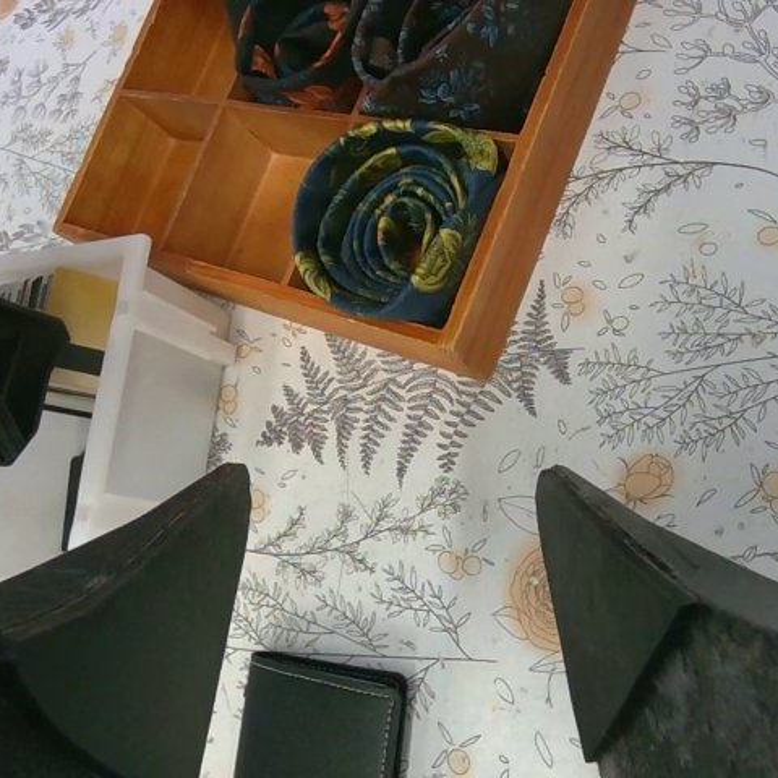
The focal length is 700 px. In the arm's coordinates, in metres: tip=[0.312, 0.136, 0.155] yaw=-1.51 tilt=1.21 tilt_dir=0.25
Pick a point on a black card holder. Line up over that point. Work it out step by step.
Black card holder: pixel (324, 709)
Where the gripper would land: (561, 540)
Gap right in the image ≈ -0.095 m
Gap up in the image ≈ -0.065 m
Image right, in the arm's axes = (cos(yaw), sin(yaw)) = (cos(-1.51), sin(-1.51)) = (0.061, -0.998)
Image up, in the arm's axes = (-sin(yaw), cos(yaw)) = (0.998, 0.061)
Move = gap right × image right + gap up × image up = -0.095 × (0.061, -0.998) + (-0.065) × (0.998, 0.061) = (-0.071, 0.091) m
New position = tip + move = (0.312, 0.136) + (-0.071, 0.091) = (0.241, 0.227) m
Length of the move = √((-0.071)² + 0.091²) = 0.115 m
Lined up before the move (within 0.02 m)? 0.115 ≥ 0.02, so no
